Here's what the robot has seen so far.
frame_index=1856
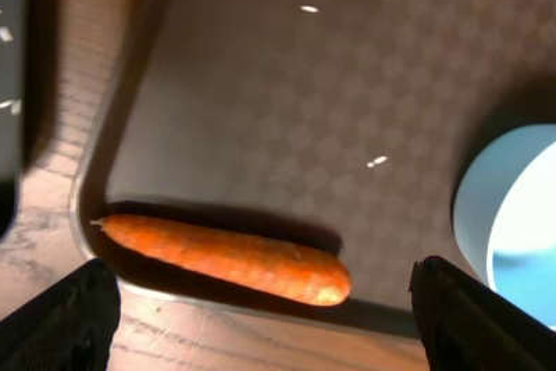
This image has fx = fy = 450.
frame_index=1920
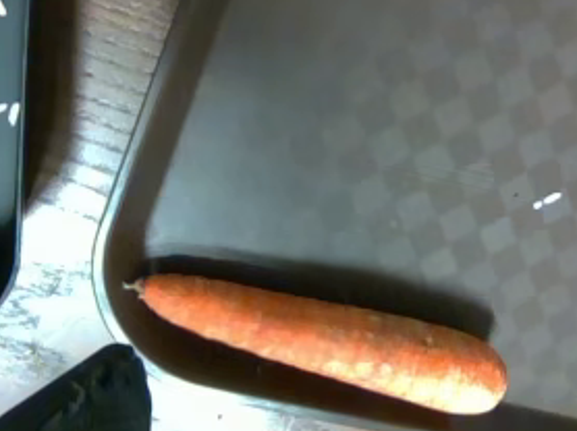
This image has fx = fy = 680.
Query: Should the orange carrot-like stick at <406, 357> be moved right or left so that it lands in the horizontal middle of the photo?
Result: left
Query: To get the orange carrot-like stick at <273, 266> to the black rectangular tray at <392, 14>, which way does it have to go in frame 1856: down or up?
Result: up
